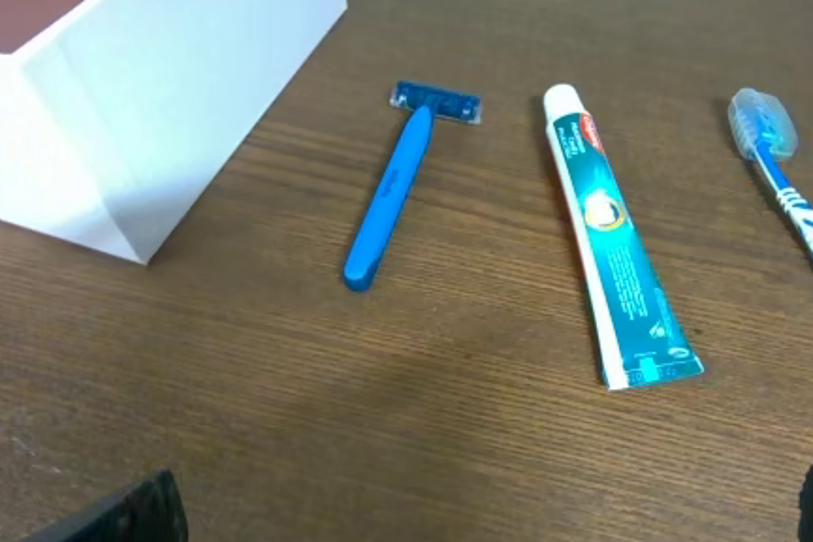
Suppose you stand behind the camera facing the same way. Which shoulder, right or left, is the toothpaste tube closer to?
(A) left (B) right
-> (B)
Which direction, left or right, would a camera pan that heads toward the toothpaste tube?
(A) left (B) right
-> (B)
